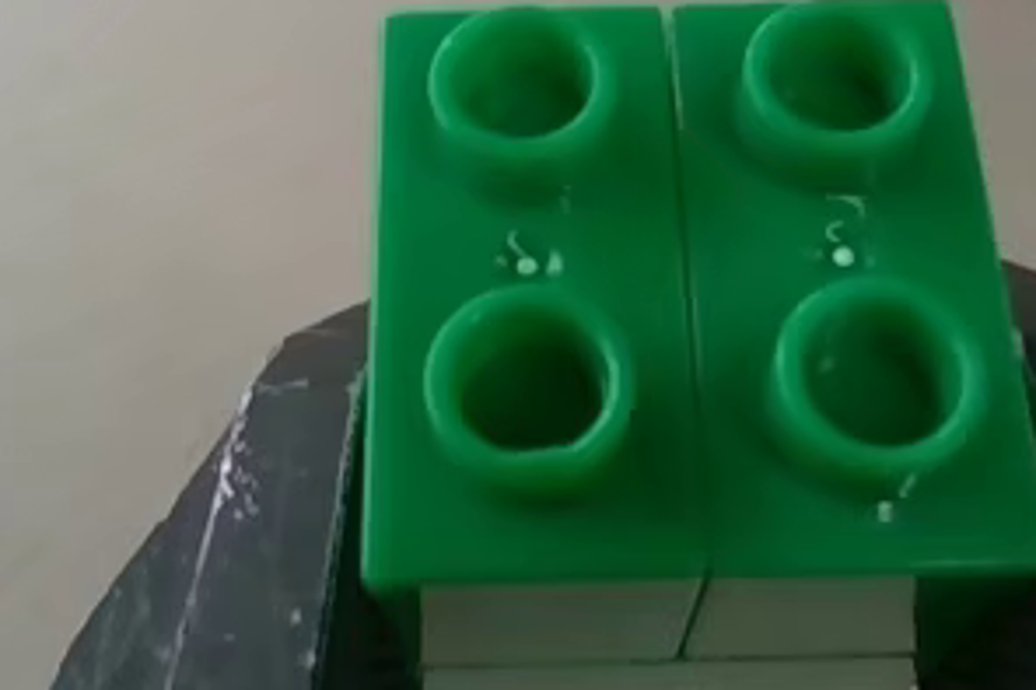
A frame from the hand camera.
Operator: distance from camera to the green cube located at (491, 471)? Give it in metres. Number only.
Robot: 0.065
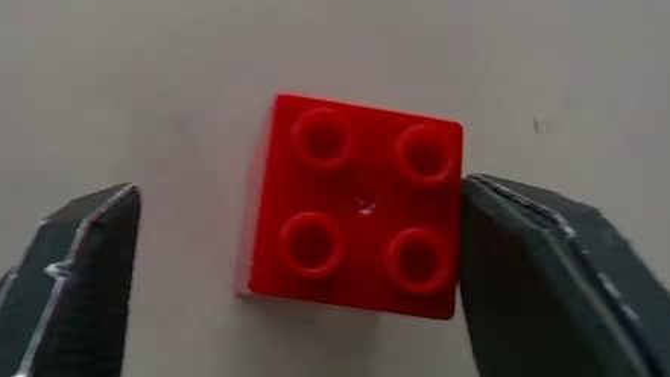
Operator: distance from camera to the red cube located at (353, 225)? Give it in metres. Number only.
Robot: 0.091
